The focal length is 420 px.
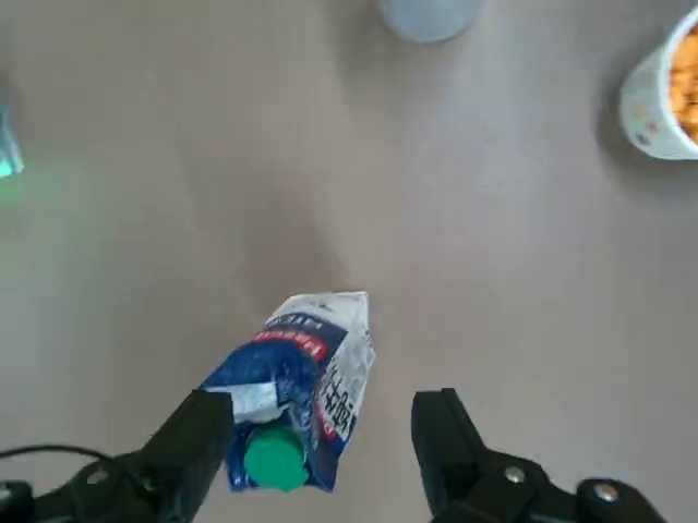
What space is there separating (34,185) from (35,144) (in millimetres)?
40

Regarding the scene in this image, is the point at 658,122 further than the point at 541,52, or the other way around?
the point at 541,52

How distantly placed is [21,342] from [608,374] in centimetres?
58.6

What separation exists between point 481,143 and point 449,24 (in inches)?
3.87

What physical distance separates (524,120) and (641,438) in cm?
31.0

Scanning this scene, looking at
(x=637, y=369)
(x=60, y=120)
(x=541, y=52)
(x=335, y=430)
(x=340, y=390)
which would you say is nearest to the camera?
(x=335, y=430)

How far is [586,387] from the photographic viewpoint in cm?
38.5

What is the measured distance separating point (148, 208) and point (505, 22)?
1.193 ft

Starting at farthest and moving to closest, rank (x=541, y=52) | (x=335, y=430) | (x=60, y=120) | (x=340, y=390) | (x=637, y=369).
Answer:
(x=60, y=120) → (x=637, y=369) → (x=541, y=52) → (x=340, y=390) → (x=335, y=430)

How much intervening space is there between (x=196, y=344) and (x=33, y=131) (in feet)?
0.865

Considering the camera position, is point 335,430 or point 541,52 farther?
point 541,52

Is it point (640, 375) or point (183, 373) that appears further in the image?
point (183, 373)

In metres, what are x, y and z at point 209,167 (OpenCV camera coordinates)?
(-0.134, -0.093, 0.395)

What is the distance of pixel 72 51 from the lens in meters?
0.395

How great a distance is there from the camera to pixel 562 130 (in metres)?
0.359

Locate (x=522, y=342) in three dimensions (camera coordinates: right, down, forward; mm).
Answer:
(157, 70, 386)

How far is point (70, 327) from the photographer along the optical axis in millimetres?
433

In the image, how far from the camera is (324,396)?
263mm

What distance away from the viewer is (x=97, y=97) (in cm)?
39.8

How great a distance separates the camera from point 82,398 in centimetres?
44.2

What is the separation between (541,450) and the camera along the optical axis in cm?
39.7

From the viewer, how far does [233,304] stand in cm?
41.1

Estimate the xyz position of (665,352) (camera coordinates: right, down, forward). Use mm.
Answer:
(280, 77, 374)
